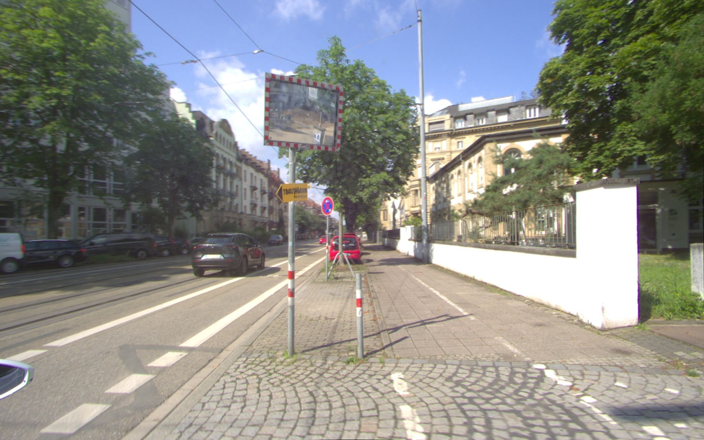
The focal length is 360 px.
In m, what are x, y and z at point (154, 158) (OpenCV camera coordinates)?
(-16.15, -5.38, 29.41)

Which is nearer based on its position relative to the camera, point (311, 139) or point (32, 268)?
point (311, 139)

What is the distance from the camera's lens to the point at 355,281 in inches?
426

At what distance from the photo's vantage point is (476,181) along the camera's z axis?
28.3 metres

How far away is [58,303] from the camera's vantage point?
7298 mm

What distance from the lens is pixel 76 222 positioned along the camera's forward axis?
30.3 m

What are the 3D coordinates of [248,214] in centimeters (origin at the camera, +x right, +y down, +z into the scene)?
(-2159, -245, 7486)

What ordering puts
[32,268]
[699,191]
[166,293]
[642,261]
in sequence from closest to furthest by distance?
[642,261]
[166,293]
[699,191]
[32,268]

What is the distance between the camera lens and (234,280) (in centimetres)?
1108

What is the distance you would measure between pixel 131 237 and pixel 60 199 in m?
4.70

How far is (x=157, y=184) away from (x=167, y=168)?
16.9 ft

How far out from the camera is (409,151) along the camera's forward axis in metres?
27.8

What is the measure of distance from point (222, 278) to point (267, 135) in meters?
8.60

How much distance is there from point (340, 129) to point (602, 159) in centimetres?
1612

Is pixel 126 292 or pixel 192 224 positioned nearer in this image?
pixel 126 292

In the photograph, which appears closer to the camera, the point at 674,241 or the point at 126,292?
the point at 126,292

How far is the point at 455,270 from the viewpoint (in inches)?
477

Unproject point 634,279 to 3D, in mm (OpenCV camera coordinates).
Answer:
(3685, 660, 4697)

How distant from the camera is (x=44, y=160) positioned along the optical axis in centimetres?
2088

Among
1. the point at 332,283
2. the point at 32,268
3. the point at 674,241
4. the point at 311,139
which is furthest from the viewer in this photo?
the point at 674,241

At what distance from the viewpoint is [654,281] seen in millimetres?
7673

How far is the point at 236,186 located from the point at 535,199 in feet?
189

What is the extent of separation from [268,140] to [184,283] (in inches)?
311
